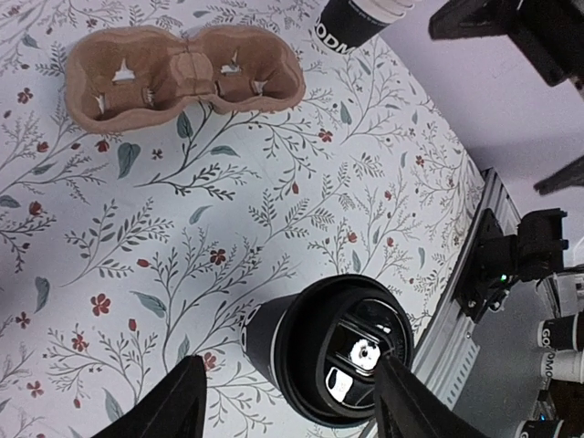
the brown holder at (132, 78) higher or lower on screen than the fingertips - Higher.
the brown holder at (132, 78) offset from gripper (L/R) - Left: 14.7 centimeters.
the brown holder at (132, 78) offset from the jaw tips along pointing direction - 21.4 centimeters.
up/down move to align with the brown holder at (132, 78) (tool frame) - Up: 9.6 centimeters.
